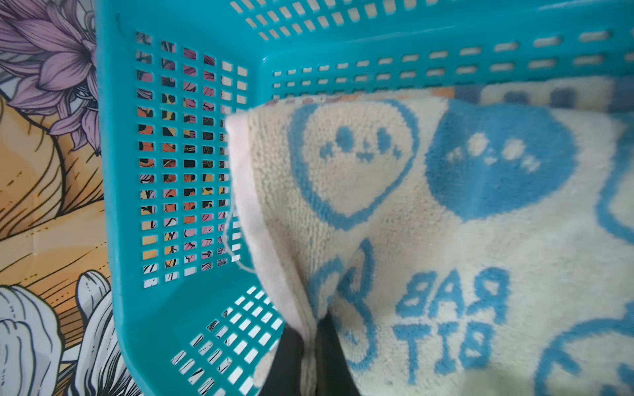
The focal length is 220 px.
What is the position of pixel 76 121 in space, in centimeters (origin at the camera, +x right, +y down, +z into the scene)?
(-19.5, -5.4, 18.7)

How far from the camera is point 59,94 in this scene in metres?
0.177

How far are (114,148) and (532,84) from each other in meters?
0.226

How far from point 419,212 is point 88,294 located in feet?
0.927

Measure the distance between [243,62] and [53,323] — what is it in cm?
25.9

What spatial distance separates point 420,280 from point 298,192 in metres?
0.066

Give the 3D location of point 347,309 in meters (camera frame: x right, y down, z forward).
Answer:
(0.016, 0.046, 0.092)

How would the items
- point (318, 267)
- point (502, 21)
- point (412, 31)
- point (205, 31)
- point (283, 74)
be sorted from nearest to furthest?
point (318, 267), point (502, 21), point (412, 31), point (205, 31), point (283, 74)

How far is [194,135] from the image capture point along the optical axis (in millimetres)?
175

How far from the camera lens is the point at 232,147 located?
74 millimetres

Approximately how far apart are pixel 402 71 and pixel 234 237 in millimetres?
185

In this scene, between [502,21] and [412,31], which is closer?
[502,21]

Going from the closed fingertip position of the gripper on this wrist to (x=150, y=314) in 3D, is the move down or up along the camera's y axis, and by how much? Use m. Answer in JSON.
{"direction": "down", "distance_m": 0.037}

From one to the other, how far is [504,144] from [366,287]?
7.0cm

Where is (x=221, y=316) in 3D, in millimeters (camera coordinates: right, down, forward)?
(-71, 95, 180)

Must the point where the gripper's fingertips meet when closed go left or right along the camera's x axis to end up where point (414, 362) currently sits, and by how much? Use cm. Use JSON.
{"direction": "right", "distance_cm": 4.8}

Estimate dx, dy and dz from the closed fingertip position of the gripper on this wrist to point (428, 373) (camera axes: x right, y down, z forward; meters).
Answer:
(0.055, 0.027, 0.007)

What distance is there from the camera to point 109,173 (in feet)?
0.474

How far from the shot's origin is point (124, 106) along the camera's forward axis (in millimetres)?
140

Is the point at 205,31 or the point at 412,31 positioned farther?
the point at 205,31

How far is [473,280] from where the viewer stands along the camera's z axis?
0.318 feet

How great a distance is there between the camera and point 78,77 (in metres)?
0.186

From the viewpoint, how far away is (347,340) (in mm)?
94

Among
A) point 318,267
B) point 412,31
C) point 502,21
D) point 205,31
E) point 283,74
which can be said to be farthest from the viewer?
point 283,74

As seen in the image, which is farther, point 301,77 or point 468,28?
point 301,77

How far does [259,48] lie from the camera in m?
0.182

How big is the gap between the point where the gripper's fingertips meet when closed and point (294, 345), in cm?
2.5
